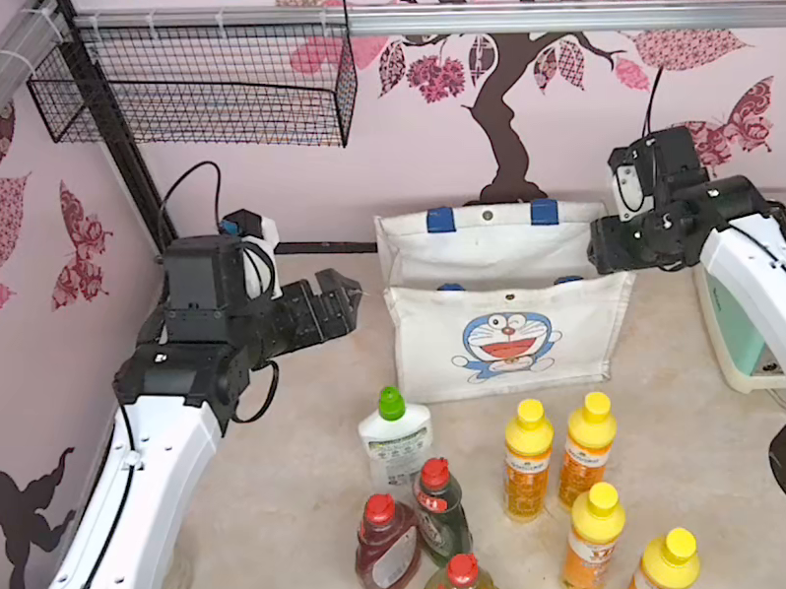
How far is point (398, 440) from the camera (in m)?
0.86
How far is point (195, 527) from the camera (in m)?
0.92
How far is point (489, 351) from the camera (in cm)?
96.0
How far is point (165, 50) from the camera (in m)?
0.95
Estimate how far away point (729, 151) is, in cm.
116.6
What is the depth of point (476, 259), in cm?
100.7
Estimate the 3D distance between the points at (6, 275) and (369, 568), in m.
0.54
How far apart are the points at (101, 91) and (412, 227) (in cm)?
48.3
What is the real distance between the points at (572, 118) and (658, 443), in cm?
50.7
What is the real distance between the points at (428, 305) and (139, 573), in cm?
48.9
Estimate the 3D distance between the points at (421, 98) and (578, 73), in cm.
23.6
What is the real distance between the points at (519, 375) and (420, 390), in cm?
14.7
